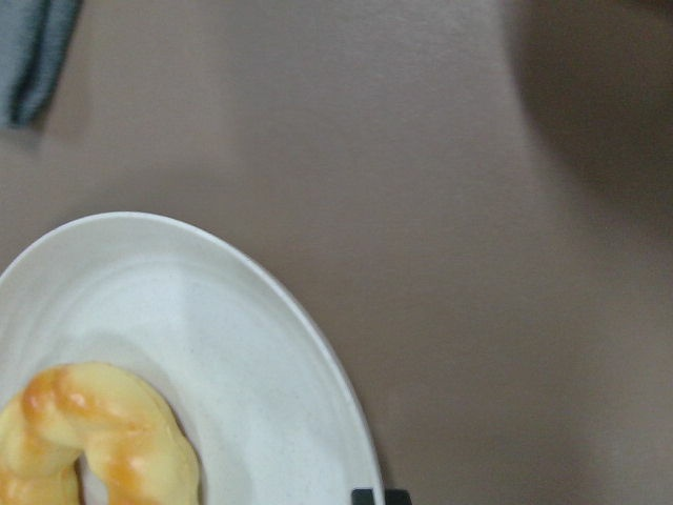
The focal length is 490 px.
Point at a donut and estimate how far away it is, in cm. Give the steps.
Location: (97, 410)
Opposite edges: (99, 363), (99, 478)
Apparent size = 478 - 363 = 115 px
Actual size ~ 4.1 cm
Distance = focal length * actual size / apparent size = 490 * 4.1 / 115 = 17.5 cm
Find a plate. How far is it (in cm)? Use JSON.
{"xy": [141, 294], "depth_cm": 19.5}
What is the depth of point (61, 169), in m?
0.207
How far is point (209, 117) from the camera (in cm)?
19.4
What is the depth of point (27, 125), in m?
0.208
